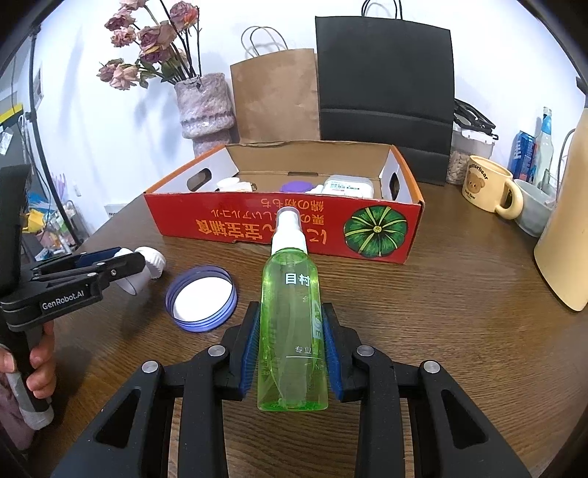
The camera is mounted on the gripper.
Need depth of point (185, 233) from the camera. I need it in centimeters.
27.2

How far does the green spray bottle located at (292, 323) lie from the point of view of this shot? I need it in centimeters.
9.6

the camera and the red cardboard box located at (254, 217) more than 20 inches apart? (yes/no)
no

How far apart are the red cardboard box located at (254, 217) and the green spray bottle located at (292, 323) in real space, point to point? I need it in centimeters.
14.6

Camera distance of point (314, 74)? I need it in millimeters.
352

